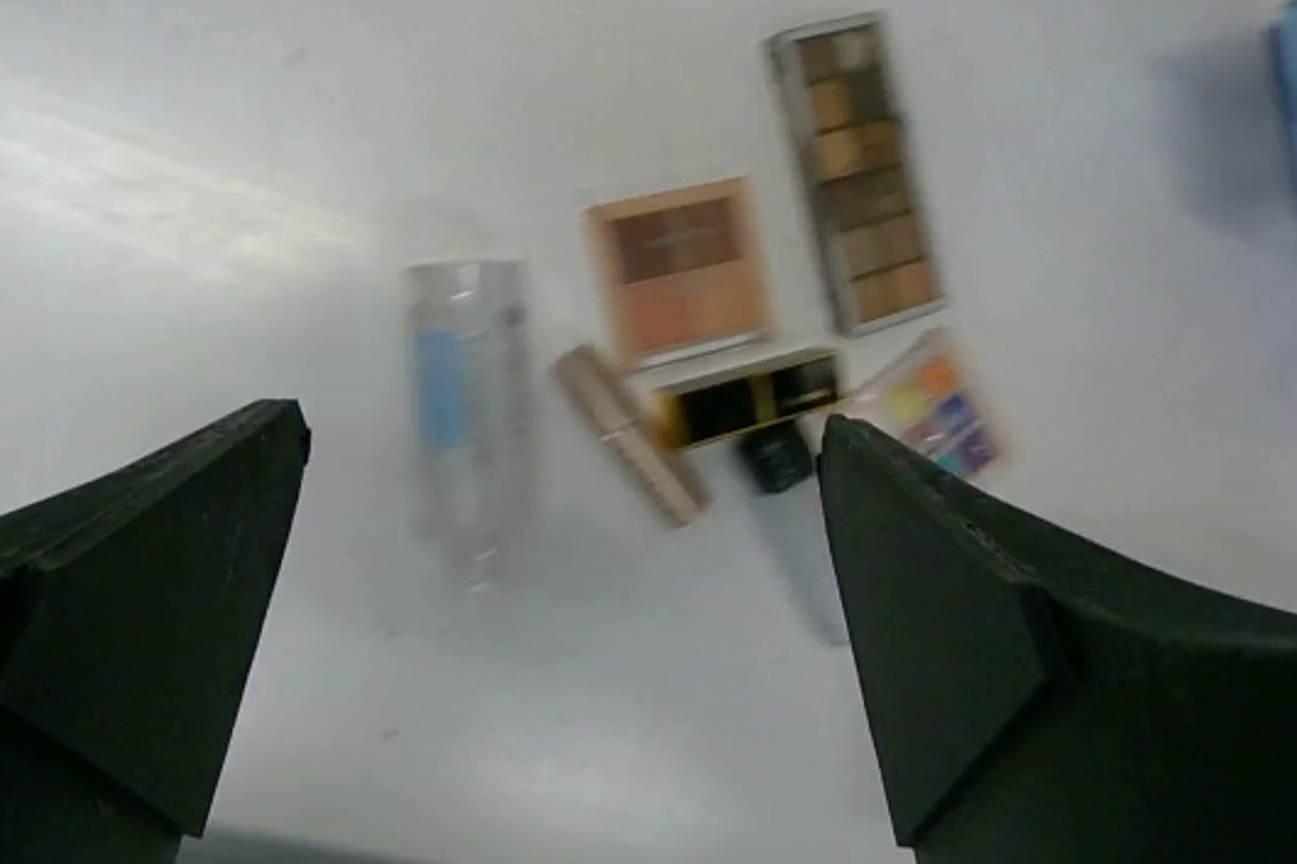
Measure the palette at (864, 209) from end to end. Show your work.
Actual size ≈ 12.8 cm
Edges: (822, 25), (890, 321)
Size in pixels = √((890 − 822)² + (321 − 25)²) = 304 px
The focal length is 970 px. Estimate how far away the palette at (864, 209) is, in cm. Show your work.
Depth = focal length × actual size / size in pixels = 970 × 12.8 / 304 = 40.8 cm
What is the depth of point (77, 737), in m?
0.087
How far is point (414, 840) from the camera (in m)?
0.364
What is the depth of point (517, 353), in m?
0.372
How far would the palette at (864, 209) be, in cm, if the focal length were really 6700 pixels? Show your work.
Depth = focal length × actual size / size in pixels = 6700 × 12.8 / 304 = 282.1 cm
